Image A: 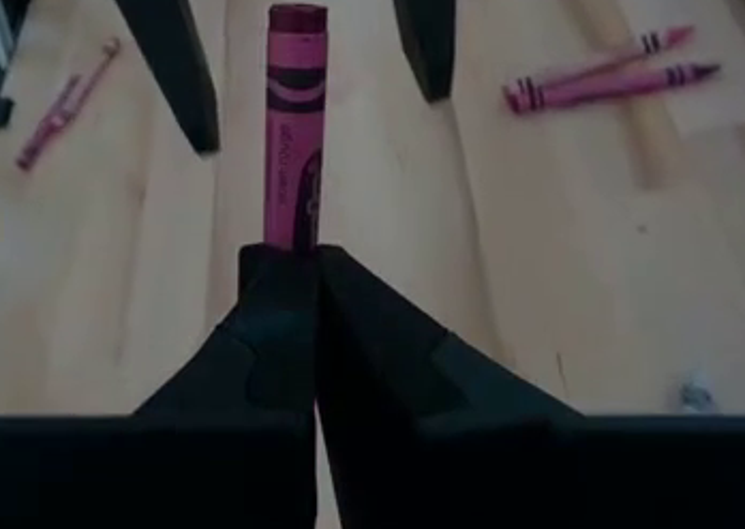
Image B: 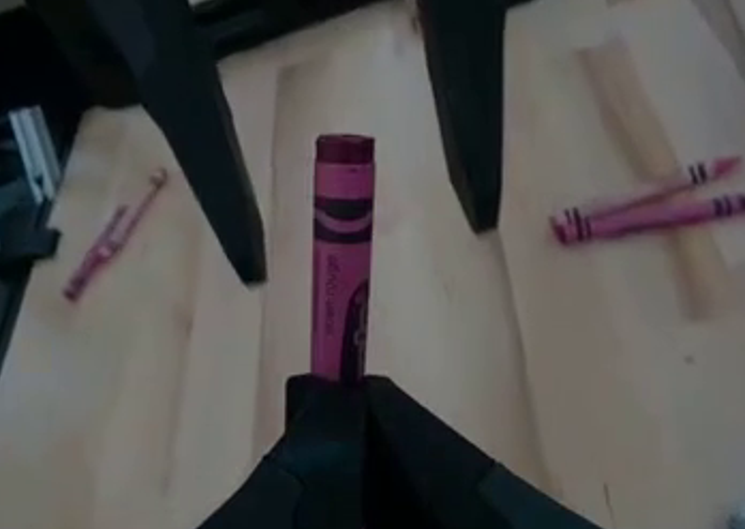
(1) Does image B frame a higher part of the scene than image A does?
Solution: yes
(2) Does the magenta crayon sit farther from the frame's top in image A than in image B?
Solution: no
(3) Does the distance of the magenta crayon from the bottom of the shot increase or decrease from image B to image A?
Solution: increase
